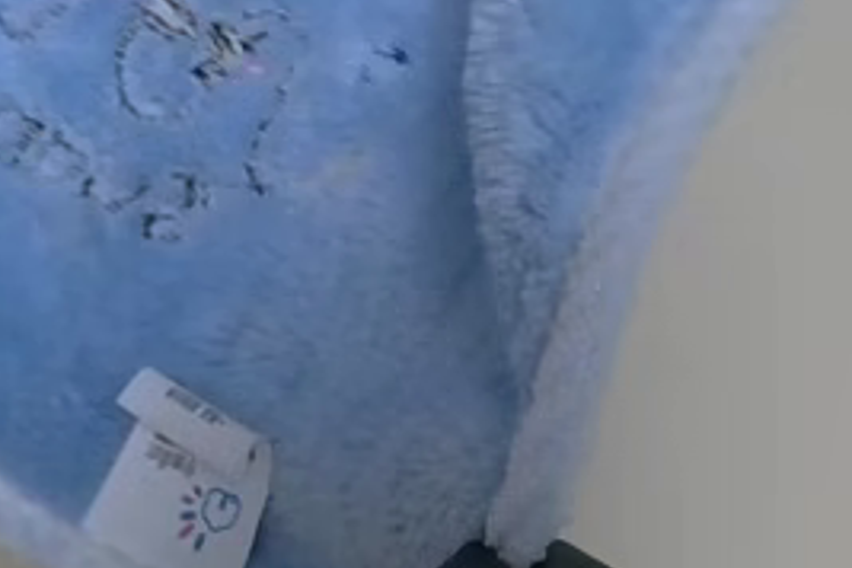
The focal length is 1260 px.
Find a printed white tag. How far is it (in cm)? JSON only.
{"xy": [186, 489], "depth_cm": 15.1}
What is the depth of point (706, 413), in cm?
17.8
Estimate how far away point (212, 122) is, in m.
0.158
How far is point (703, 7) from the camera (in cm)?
14.9
